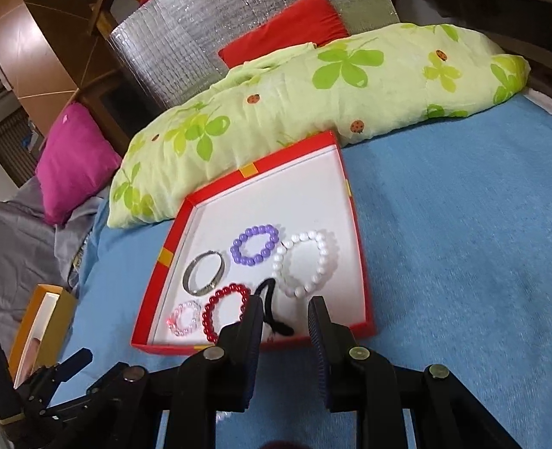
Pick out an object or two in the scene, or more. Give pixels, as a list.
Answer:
- red box (352,231)

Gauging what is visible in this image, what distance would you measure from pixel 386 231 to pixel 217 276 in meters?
0.19

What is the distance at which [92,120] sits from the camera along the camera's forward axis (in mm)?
727

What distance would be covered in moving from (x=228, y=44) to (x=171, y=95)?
31.6 centimetres

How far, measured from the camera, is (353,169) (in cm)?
31.6

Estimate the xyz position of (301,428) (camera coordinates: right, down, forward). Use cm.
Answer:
(1.8, 14.5, 14.8)

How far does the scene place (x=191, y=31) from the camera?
0.73 meters

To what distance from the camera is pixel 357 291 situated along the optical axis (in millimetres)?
203

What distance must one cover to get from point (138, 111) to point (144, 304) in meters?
0.95

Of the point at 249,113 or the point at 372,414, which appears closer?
the point at 372,414

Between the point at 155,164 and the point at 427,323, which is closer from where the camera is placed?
the point at 427,323

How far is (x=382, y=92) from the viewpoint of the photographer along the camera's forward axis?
0.29 m

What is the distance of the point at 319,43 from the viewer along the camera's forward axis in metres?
0.65

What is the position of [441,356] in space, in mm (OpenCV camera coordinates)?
(112, 88, 138)

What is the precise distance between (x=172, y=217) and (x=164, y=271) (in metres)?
0.15

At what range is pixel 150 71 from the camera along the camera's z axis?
838 millimetres

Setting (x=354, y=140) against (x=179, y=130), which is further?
(x=179, y=130)

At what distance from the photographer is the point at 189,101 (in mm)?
638
